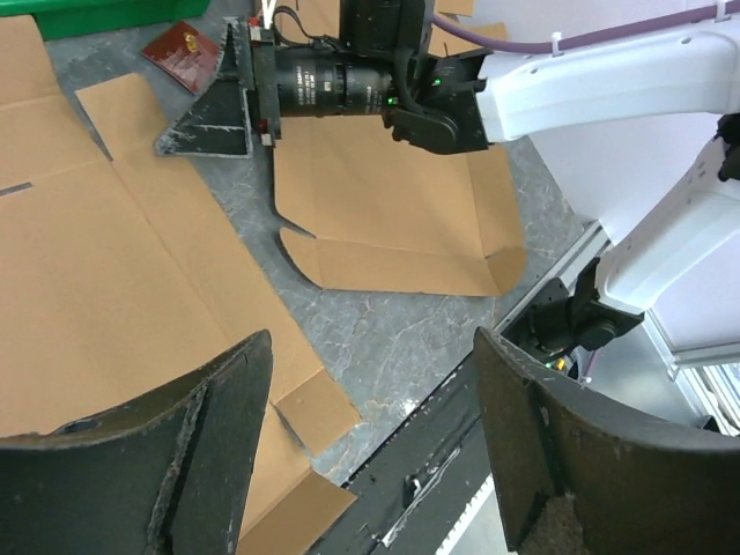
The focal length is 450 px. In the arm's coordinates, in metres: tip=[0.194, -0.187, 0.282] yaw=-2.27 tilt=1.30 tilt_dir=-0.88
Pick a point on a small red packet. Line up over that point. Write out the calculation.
Small red packet: pixel (183, 52)
Where the gripper would land: (196, 410)
Error right in the picture ≈ -0.062 m
Error up in the picture ≈ 0.340 m
Picture right, in the arm's axes = (cos(yaw), sin(yaw)) = (cos(-2.27), sin(-2.27)) = (-0.644, -0.765)
Picture up, in the arm's axes = (-sin(yaw), cos(yaw)) = (0.765, -0.644)
Move = error right * picture right + error up * picture up = -0.062 * (-0.644, -0.765) + 0.340 * (0.765, -0.644) = (0.300, -0.172) m
New position = tip + move = (0.194, -0.187) + (0.300, -0.172) = (0.494, -0.359) m
Distance to move = sqrt(0.300^2 + (-0.172)^2) = 0.346 m
Lined up before moving (within 0.02 m)? 0.346 >= 0.02, so no
